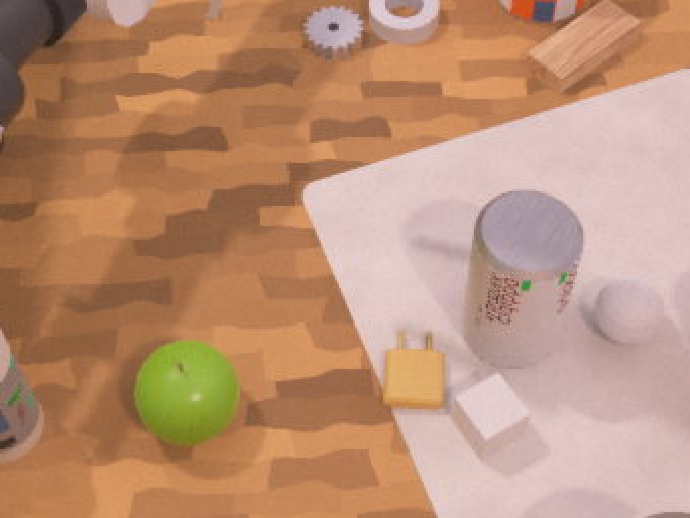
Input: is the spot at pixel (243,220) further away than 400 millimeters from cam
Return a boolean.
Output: true
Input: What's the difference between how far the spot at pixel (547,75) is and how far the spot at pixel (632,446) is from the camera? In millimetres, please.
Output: The spot at pixel (547,75) is 154 millimeters farther back.
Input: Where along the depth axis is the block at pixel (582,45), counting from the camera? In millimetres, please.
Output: Around 917 millimeters.
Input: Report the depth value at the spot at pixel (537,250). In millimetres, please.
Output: Maybe 691 millimeters.
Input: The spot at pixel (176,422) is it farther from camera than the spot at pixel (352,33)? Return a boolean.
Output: false
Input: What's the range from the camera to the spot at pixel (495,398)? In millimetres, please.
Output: It's about 738 millimeters away.
